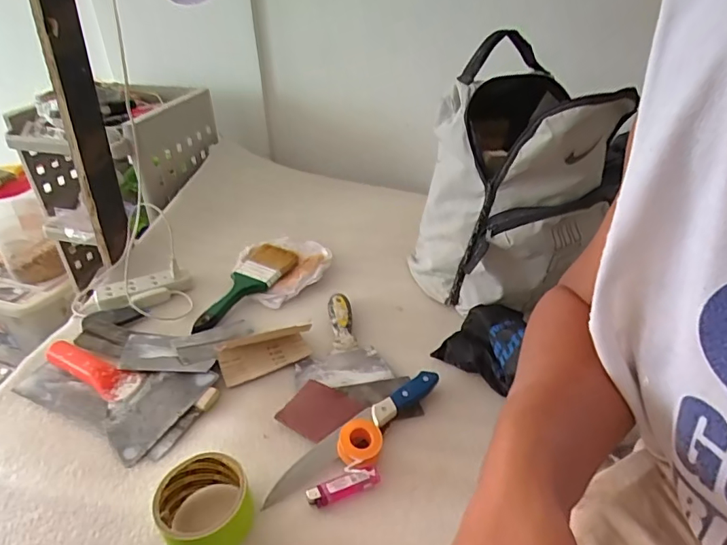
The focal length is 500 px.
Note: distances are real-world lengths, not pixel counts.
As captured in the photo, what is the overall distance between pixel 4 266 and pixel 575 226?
1.38m

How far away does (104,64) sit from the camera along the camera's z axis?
1219 millimetres

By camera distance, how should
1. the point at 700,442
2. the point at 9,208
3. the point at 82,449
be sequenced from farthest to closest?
the point at 9,208, the point at 82,449, the point at 700,442

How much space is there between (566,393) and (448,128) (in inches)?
18.48

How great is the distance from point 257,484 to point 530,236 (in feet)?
1.46

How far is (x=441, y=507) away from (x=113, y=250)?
0.69 meters

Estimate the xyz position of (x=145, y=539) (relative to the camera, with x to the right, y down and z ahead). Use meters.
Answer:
(-0.213, 0.261, 0.488)

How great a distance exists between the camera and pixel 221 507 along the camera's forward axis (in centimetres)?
50.2

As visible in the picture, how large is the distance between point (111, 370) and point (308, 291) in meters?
0.31

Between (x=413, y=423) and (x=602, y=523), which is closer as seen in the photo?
(x=602, y=523)

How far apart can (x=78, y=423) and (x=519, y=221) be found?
0.60 meters

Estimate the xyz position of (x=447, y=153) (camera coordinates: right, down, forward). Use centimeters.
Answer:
(11.7, -16.6, 69.3)

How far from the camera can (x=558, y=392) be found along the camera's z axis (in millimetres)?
307

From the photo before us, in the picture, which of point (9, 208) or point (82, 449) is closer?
point (82, 449)

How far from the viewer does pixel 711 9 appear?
0.22m

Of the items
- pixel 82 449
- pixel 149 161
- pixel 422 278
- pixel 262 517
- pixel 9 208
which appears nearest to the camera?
pixel 262 517

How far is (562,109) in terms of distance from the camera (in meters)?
0.54

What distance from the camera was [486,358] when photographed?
26.02 inches

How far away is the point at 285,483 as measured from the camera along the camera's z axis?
532 millimetres

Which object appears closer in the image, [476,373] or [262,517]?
[262,517]

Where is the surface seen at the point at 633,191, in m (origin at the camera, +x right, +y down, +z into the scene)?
(0.142, -0.042, 0.262)

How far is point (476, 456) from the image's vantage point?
565mm

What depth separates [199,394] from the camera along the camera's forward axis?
2.055ft
